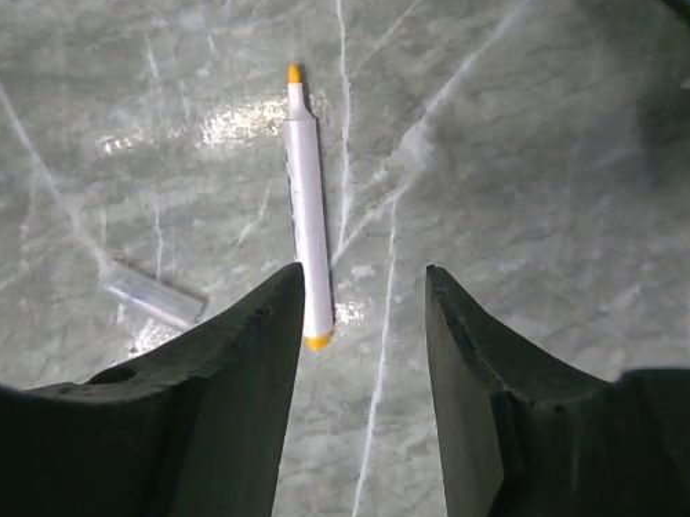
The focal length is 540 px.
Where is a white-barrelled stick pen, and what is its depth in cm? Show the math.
Position in the image: (302, 138)
Endpoints: (294, 65), (321, 347)
Size in the image = sqrt((321 - 294)^2 + (347 - 65)^2) = 283 px
True size ≈ 11.1 cm
Depth = focal length * true size / size in the image = 540 * 11.1 / 283 = 21.2 cm
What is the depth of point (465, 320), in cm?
10.2
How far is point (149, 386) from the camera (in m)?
0.07
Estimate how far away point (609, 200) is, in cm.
20.8
